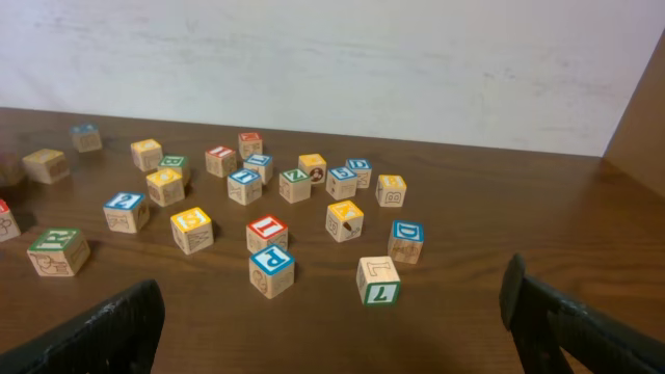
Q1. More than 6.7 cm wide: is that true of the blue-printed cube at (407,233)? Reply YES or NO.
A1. NO

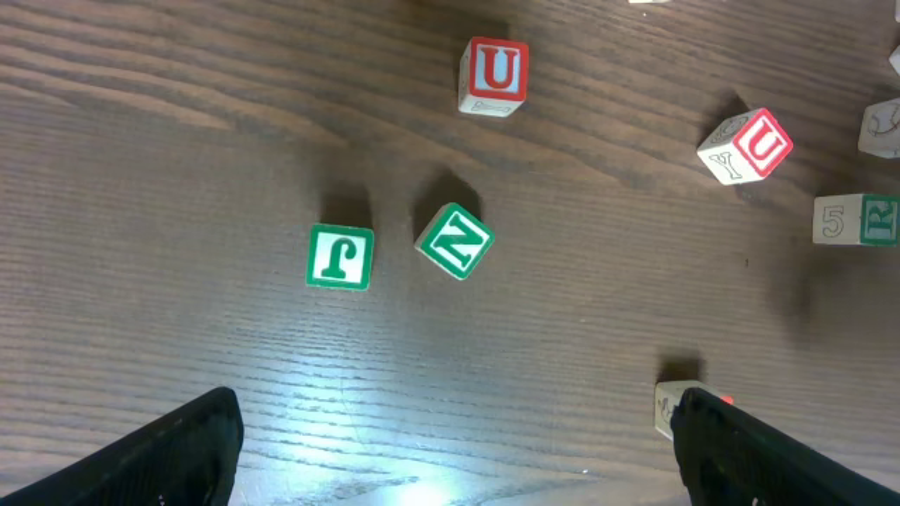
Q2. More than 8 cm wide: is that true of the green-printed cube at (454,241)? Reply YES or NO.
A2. NO

